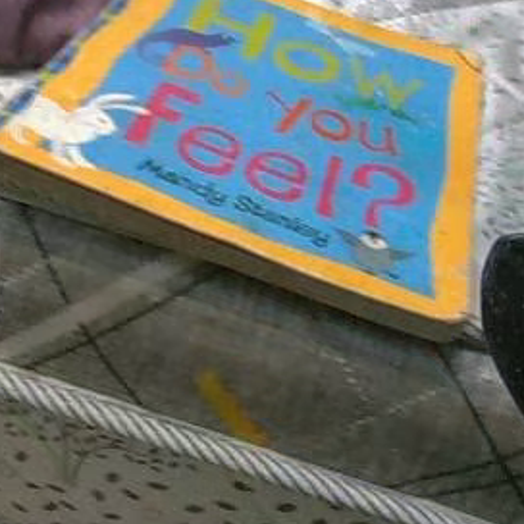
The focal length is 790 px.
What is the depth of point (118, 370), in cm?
27.4
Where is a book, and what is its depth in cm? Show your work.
Position in the image: (276, 124)
Endpoints: (54, 58), (474, 206)
Apparent span = √((474 - 54)² + (206 - 58)²) = 445 px
Physical span ≈ 16.6 cm
Depth = focal length · physical span / apparent span = 790 · 16.6 / 445 = 29.5 cm
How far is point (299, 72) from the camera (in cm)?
33.3
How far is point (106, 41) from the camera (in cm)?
31.7
